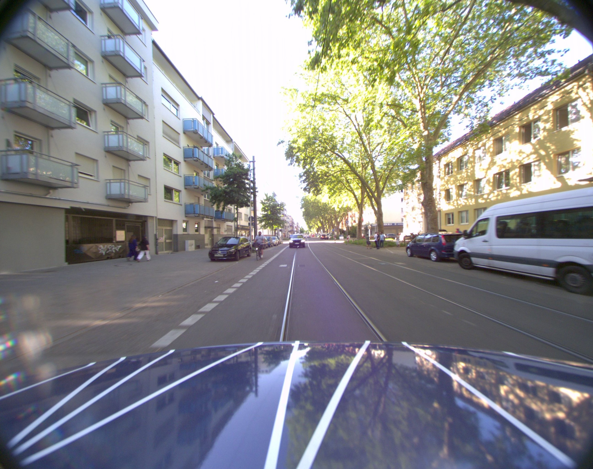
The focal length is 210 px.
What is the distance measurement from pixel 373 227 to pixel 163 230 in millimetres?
53185

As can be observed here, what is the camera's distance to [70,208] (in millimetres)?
10403

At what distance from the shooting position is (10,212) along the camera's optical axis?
849 cm

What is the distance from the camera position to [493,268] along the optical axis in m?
7.43

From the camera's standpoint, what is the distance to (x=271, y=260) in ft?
46.5

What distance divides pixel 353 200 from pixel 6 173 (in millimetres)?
46462

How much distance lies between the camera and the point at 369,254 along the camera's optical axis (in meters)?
17.9

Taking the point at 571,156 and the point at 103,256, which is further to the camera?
the point at 571,156

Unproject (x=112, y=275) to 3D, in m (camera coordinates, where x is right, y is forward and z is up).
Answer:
(-8.00, 9.02, -1.66)

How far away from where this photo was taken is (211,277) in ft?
29.1

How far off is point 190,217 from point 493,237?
2276 cm

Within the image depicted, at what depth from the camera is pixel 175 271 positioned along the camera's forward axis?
32.8 ft

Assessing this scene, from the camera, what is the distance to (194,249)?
69.9 feet

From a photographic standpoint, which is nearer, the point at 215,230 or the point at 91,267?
the point at 91,267

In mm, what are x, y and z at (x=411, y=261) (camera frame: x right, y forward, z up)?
(7090, 13023, -1551)

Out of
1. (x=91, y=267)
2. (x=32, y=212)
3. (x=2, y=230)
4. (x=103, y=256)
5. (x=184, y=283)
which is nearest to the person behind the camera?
(x=184, y=283)

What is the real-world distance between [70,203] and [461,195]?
37.1 m

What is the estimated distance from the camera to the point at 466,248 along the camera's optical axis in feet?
28.5

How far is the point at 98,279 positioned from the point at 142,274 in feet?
4.54

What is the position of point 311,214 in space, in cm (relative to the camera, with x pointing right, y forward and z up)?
(446, 6840, 730)

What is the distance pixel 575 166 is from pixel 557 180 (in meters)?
1.23

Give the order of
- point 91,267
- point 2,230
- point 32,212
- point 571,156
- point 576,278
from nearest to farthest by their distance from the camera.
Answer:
point 576,278
point 2,230
point 32,212
point 91,267
point 571,156
